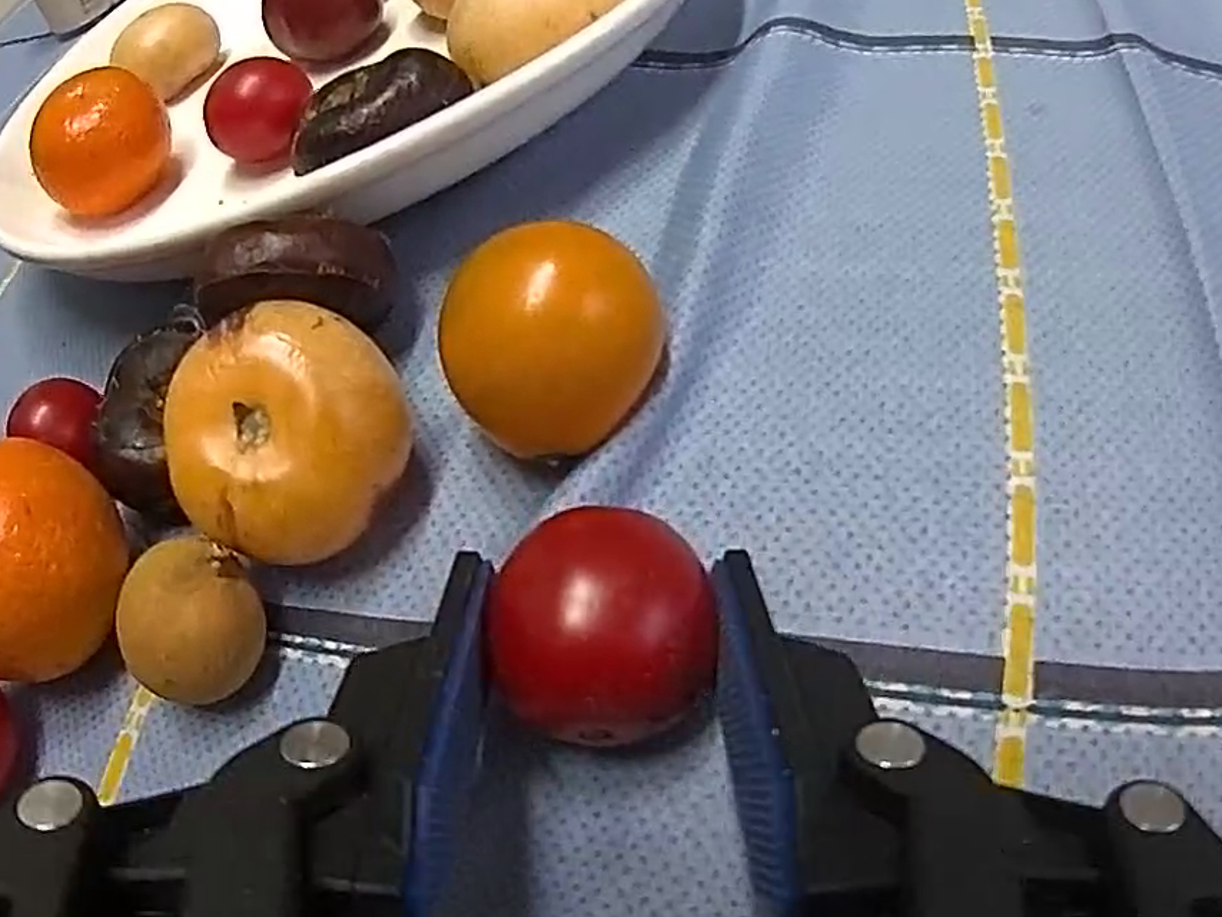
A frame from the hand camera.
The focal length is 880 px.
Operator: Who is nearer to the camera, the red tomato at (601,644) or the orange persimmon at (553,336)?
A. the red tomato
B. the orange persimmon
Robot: A
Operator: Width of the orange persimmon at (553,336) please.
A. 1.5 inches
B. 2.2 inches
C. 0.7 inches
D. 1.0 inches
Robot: A
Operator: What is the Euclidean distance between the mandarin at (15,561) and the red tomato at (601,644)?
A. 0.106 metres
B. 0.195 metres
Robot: A
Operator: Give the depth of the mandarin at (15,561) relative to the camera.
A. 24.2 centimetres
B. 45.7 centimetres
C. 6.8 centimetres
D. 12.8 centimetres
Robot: D
